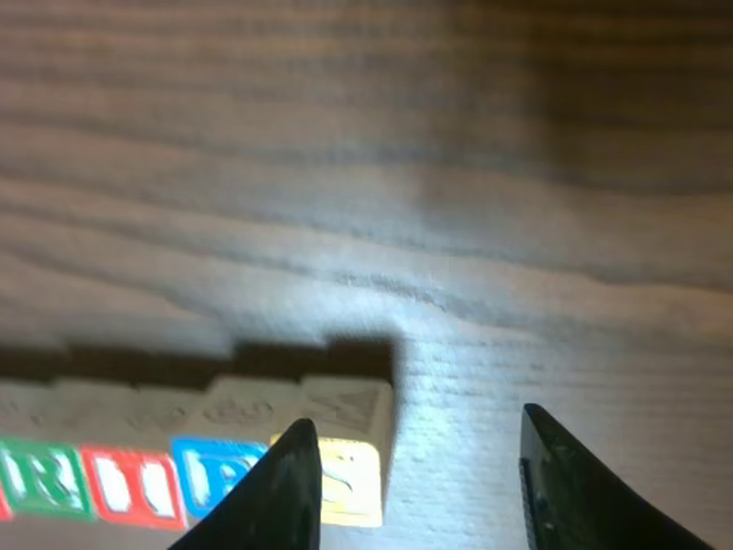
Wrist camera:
Input: Estimate how far from the lens the spot at column 66, row 251 is.
Output: I'd estimate 16.3cm.
Input: Taking depth into account, what's the distance between the spot at column 565, row 321 and the spot at column 266, row 29?
Output: Roughly 11.4cm in a straight line.
Input: What depth would a depth sensor at the camera report for the spot at column 266, row 29?
Output: Maybe 12.7cm.
Input: Camera-to-spot at column 231, row 188 range?
Output: Depth: 14.5cm.
